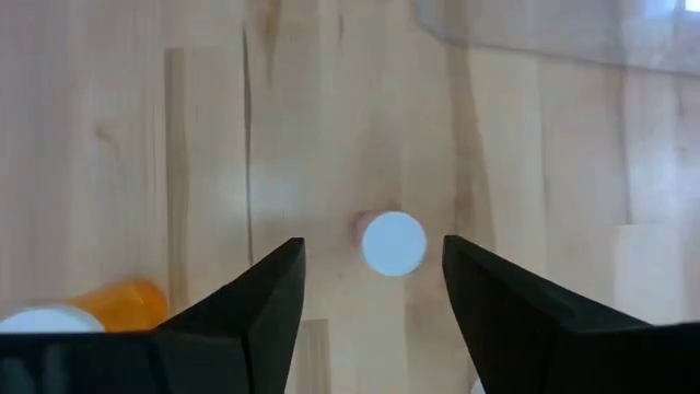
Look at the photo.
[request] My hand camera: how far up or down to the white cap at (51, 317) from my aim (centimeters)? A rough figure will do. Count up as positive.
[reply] -3
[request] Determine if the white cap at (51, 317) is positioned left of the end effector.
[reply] Yes.
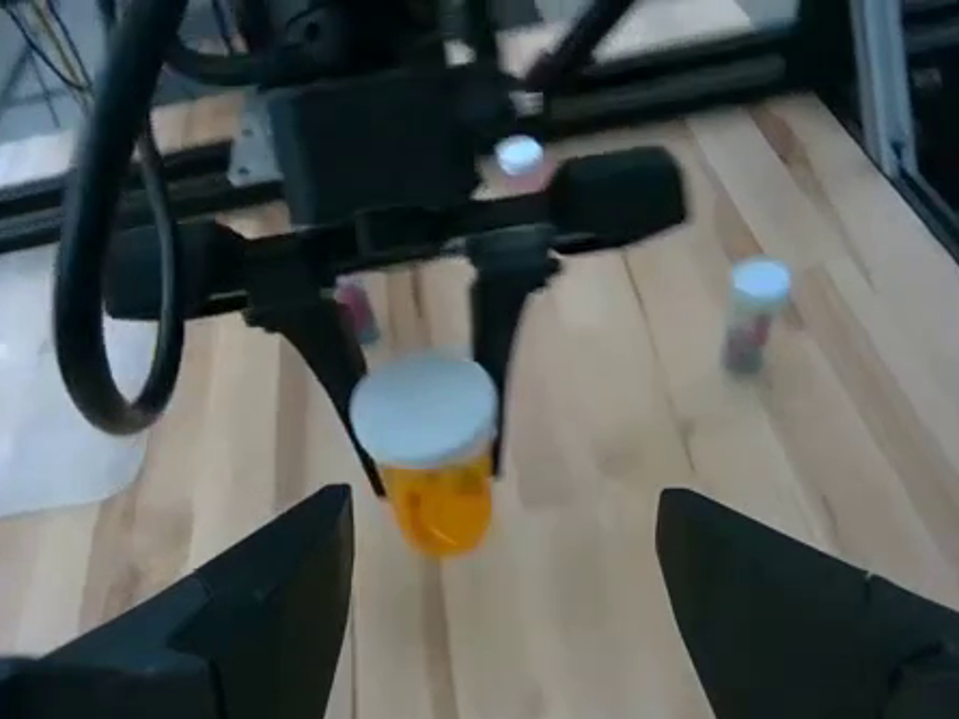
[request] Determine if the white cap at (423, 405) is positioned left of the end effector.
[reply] Yes.
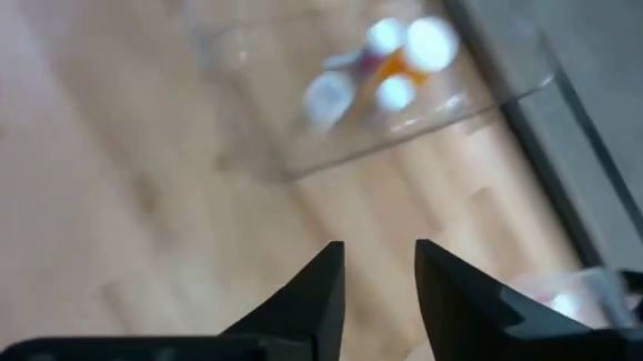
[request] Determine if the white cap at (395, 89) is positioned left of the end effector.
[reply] No.
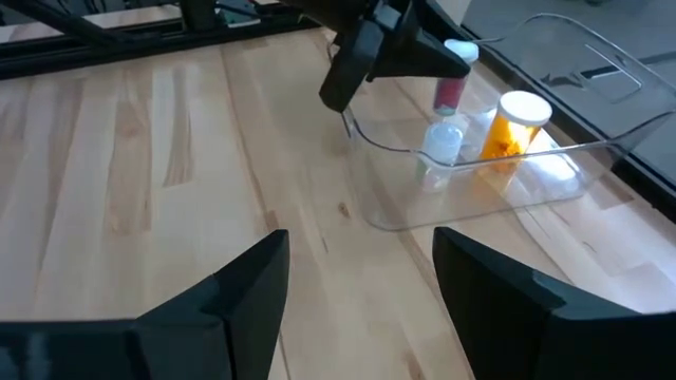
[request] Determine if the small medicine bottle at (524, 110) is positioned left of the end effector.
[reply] No.
